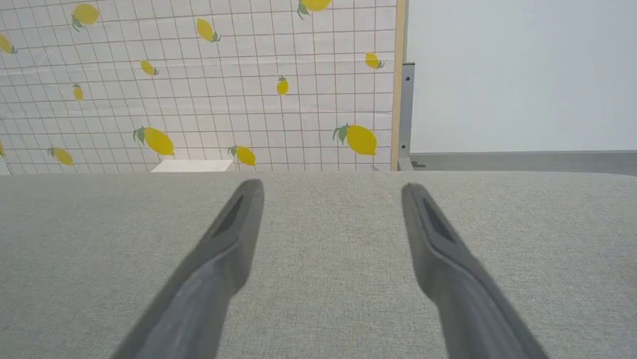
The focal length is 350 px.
The photo places the white wall seen at (576, 25) at a depth of 91.8 centimeters.
From the viewpoint of this photo, pixel (540, 229) is 32.5 centimeters away.
The photo places pixel (114, 144) at a depth of 106.7 centimeters.
The camera sees pixel (115, 31) at a depth of 89.4 centimeters.
Pixel (119, 164) is at a depth of 110.3 centimeters.
